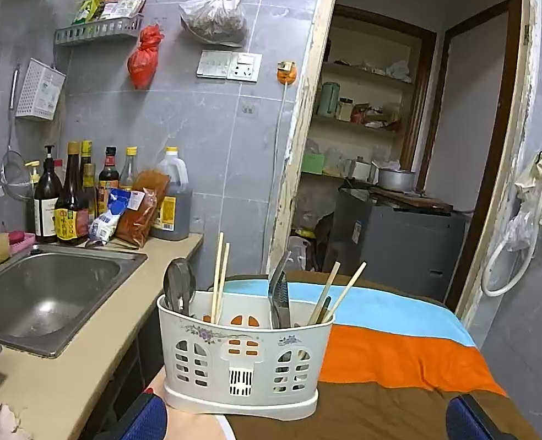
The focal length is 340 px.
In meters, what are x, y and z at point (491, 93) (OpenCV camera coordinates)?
(1.006, -0.681, 1.310)

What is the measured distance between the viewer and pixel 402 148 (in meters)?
2.15

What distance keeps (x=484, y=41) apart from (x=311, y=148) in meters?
1.28

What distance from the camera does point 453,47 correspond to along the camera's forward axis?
174.2cm

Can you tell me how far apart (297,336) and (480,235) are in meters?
1.02

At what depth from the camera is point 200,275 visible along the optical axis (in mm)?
1025

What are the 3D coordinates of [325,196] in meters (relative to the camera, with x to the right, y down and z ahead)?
(0.356, -0.159, 2.249)

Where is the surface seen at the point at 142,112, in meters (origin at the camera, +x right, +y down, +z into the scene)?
(-0.376, -0.332, 0.922)

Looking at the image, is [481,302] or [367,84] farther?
[367,84]

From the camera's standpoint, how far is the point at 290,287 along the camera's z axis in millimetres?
674

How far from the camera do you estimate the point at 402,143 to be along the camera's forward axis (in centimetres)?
214.8

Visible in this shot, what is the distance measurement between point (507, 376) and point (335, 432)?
0.94 metres

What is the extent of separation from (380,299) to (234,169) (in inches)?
21.31

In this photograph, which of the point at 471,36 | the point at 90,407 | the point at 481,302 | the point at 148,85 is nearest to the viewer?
the point at 90,407

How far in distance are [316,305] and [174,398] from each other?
0.20 metres

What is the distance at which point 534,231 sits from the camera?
2.662 feet

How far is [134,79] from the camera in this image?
2.740 ft

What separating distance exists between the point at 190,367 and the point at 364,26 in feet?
7.73

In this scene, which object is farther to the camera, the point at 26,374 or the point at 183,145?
the point at 183,145

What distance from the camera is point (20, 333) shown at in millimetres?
613

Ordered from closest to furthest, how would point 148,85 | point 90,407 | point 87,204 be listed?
point 90,407 < point 87,204 < point 148,85

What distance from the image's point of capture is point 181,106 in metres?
0.92

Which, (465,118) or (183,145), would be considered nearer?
(183,145)
